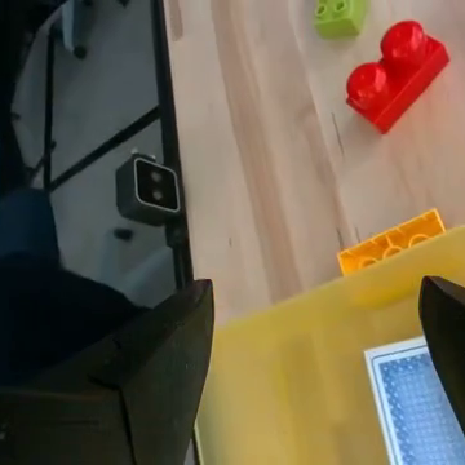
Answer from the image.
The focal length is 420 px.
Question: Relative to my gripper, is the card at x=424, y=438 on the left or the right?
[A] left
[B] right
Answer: B

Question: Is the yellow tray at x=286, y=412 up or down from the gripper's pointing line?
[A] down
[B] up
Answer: A

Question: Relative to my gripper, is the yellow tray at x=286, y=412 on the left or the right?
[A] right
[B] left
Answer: B

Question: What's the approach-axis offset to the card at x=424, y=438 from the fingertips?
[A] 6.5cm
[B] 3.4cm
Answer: A

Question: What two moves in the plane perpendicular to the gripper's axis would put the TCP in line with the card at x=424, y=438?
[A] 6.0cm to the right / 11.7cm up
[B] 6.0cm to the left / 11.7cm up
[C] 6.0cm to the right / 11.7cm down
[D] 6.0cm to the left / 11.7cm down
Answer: C

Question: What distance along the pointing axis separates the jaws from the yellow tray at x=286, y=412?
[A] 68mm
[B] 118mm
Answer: B

